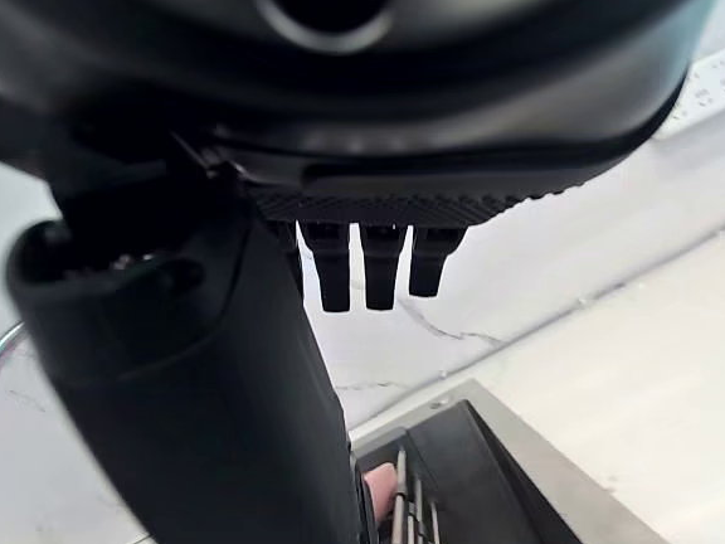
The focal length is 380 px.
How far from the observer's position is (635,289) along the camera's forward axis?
1.530ft

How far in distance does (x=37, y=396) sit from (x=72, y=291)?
0.759m

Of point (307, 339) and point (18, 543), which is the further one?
point (18, 543)

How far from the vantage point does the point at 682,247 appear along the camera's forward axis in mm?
496

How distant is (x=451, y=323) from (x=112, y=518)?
60.6cm

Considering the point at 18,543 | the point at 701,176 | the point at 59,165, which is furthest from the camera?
the point at 18,543

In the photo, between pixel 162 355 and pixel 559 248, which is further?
pixel 559 248

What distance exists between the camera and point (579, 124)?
62mm

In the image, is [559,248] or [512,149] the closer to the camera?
[512,149]

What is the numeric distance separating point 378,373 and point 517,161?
0.519 meters

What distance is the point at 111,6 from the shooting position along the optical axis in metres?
0.043

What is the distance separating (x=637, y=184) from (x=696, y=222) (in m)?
0.091

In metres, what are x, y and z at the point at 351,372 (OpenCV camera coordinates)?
(-0.016, 0.150, 0.560)

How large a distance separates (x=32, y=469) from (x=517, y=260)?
0.824m

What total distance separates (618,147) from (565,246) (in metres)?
0.509

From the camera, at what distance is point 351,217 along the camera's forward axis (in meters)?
0.083

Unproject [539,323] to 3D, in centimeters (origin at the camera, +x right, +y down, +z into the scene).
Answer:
(24.7, 7.2, 52.0)

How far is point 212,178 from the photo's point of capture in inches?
2.24

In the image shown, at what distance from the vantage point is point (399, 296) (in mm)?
554

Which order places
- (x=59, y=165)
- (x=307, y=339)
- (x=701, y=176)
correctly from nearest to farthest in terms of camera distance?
(x=59, y=165)
(x=307, y=339)
(x=701, y=176)

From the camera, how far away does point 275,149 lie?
0.059 m

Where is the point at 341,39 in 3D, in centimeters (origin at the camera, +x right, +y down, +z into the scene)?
(-0.3, -2.9, 4.8)

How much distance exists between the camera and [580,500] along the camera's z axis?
0.178 m
